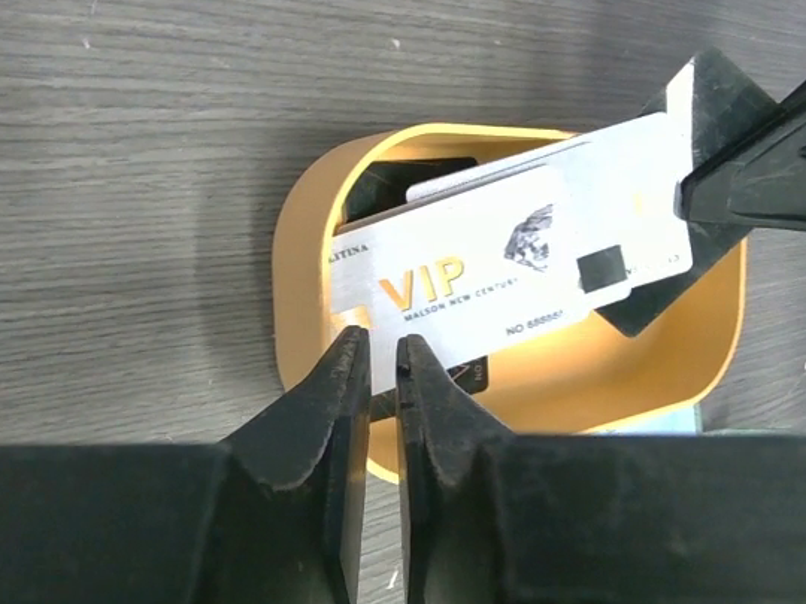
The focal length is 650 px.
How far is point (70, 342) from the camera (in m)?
0.169
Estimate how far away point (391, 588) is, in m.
0.230
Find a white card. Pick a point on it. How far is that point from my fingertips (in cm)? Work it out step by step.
Where the fingertips would meet: pixel (380, 347), depth: about 14.9 cm
White card: pixel (454, 272), depth: about 20.3 cm
Forward = object depth - fingertip depth = 20.3 - 14.9 = 5.4 cm
Right of the fingertips: about 2.2 cm
Down from the fingertips: about -1.7 cm
Distance = sqrt(forward^2 + right^2 + down^2) = sqrt(5.4^2 + 2.2^2 + (-1.7)^2) = 6.1 cm
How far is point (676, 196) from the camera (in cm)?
20.4
